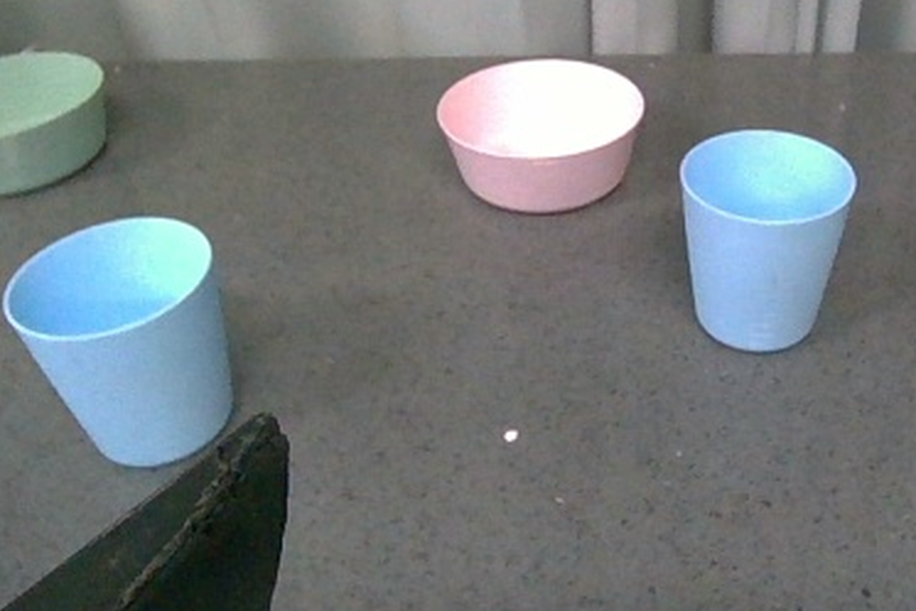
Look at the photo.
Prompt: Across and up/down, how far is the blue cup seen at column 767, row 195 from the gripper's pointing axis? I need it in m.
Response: It's 0.069 m right and 0.160 m down in the gripper's frame.

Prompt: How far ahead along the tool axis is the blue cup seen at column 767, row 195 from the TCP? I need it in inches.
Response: 13.5 in or so.

